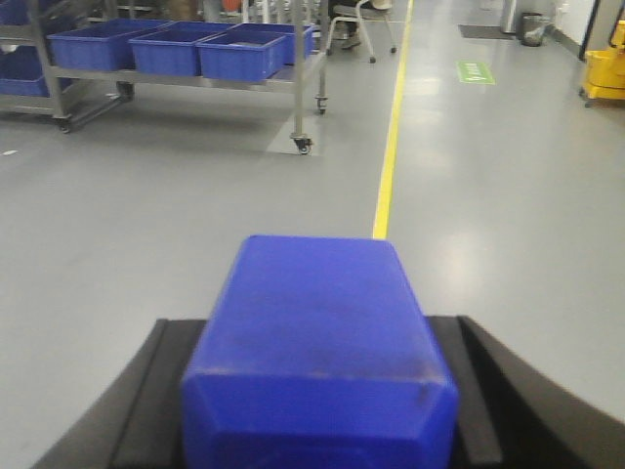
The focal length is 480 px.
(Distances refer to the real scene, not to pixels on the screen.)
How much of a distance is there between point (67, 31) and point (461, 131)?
2390mm

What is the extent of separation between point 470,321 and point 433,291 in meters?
1.64

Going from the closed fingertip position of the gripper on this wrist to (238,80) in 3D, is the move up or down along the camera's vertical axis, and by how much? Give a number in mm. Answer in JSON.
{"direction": "up", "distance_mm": 720}

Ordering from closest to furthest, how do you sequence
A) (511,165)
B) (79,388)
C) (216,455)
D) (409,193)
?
(216,455), (79,388), (409,193), (511,165)

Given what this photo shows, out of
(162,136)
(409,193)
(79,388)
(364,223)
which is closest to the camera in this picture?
(79,388)

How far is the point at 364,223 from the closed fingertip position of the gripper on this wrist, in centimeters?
194.4

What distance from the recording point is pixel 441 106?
335.2 centimetres

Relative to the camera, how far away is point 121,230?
2.01 m

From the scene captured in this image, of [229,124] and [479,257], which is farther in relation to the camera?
[229,124]

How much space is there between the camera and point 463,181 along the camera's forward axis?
7.871 ft

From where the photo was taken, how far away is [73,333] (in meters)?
1.51

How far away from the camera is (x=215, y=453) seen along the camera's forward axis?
0.222 feet

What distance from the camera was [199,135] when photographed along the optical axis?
287.6 cm

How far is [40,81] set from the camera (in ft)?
9.29

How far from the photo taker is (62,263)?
182.1 cm

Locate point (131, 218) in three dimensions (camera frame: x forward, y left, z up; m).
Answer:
(2.087, 0.777, 0.000)

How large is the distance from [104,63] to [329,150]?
1.26 metres

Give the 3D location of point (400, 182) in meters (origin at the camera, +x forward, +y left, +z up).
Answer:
(2.382, -0.435, 0.178)

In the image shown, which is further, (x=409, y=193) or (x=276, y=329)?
(x=409, y=193)

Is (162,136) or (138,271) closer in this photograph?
(138,271)

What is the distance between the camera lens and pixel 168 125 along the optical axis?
3014mm

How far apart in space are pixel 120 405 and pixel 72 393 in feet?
4.75

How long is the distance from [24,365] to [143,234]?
0.70 metres

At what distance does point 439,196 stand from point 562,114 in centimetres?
152.2

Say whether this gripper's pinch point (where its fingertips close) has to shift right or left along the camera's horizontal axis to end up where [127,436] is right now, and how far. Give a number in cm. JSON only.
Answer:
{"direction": "left", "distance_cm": 3.1}

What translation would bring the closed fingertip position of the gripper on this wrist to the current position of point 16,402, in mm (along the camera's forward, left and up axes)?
(1178, 789, -460)

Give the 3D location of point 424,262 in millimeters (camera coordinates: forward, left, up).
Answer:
(1837, -424, -167)
